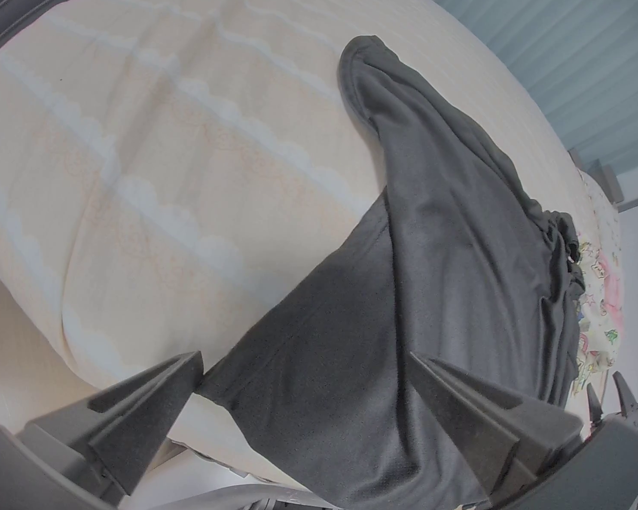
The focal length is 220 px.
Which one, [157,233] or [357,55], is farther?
[357,55]

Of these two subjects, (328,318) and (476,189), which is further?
(476,189)

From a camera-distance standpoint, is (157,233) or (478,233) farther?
(478,233)

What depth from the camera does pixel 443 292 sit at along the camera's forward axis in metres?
0.143

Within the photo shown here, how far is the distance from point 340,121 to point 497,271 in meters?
0.186

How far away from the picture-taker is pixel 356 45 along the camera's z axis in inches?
6.85

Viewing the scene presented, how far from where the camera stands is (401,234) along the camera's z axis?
0.136 meters

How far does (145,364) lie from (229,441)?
58mm

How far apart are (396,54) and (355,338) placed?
1.016 ft

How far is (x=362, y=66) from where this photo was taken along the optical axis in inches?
6.35

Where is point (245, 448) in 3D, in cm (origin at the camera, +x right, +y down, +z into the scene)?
(-3.6, 10.1, 9.0)

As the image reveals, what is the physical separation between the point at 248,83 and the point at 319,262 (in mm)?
134

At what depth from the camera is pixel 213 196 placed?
0.108 meters

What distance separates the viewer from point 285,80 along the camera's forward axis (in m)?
0.139

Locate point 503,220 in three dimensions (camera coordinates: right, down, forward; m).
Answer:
(0.190, -0.033, 0.191)

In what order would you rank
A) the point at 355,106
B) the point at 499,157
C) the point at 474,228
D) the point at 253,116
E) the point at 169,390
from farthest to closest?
the point at 499,157 → the point at 474,228 → the point at 355,106 → the point at 253,116 → the point at 169,390

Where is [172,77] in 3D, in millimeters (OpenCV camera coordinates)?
(-99, -123, 107)

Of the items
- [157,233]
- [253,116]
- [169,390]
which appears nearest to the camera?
[169,390]

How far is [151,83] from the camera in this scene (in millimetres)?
101

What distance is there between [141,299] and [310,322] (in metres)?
0.086

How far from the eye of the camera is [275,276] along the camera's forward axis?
0.369 ft

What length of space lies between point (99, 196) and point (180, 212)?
0.049m

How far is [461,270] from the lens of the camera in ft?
0.505
